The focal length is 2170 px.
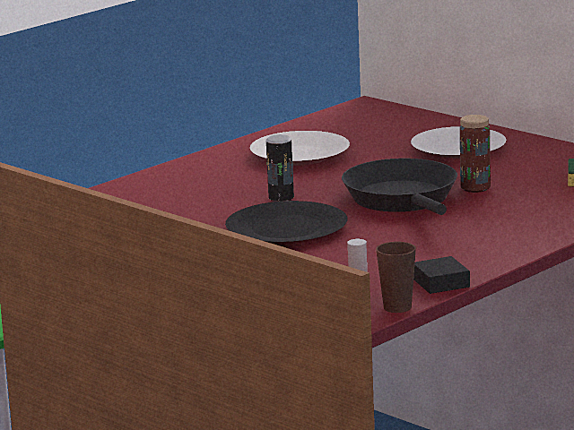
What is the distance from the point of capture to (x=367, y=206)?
443.8cm

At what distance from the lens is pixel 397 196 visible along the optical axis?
4.38 metres

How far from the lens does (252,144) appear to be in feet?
15.76

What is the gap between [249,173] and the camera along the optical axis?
4693mm

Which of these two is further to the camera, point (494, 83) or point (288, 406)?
point (494, 83)

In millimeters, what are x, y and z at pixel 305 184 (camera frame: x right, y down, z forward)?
(39, -66, 4607)

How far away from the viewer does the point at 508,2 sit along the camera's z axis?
4826 mm

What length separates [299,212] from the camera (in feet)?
14.49

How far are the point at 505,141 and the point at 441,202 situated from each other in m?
0.37

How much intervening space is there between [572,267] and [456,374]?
500 millimetres

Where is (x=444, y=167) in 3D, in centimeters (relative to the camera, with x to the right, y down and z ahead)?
(33.0, -10.1, 454.6)

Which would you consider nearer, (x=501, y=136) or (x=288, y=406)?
(x=288, y=406)

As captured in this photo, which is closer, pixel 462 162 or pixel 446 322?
pixel 462 162

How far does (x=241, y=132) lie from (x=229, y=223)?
3.48 metres

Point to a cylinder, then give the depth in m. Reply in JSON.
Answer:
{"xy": [357, 254], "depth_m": 4.034}

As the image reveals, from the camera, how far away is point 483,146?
447.3 cm

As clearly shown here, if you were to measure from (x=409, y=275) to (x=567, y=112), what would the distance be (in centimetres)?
105.3

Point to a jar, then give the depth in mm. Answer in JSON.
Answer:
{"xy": [474, 153], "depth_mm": 4473}

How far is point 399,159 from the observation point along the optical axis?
4598 millimetres
